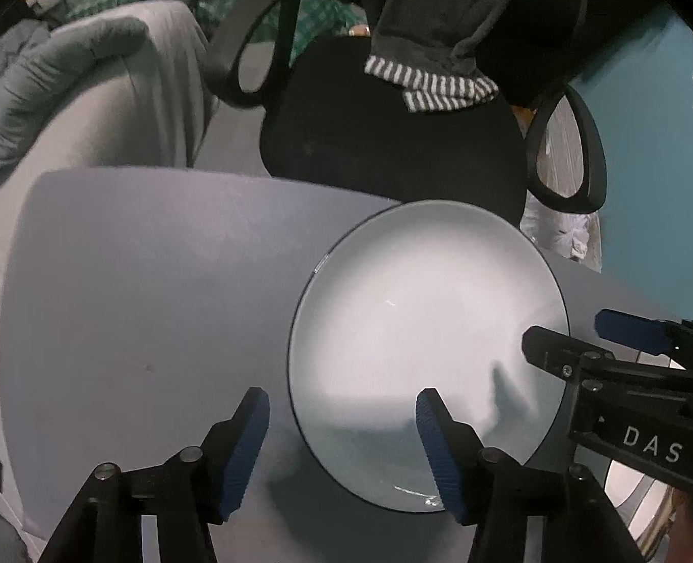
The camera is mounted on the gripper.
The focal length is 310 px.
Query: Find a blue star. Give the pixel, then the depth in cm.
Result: I can't spot any blue star.
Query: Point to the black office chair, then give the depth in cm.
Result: <383, 138>, 45.1 centimetres
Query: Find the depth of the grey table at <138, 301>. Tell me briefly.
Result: About 17.0 centimetres from the camera.
